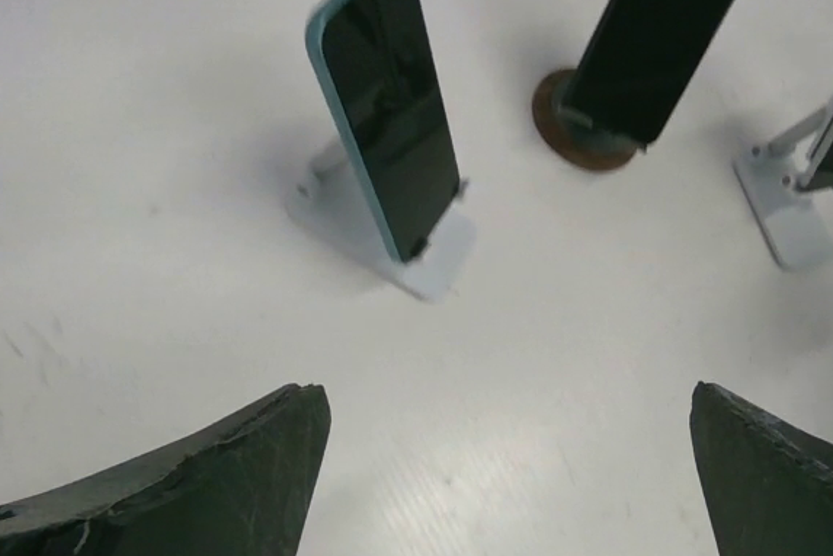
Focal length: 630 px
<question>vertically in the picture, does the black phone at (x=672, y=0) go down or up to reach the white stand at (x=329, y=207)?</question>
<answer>down</answer>
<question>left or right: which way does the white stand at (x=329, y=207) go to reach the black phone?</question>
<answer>right</answer>
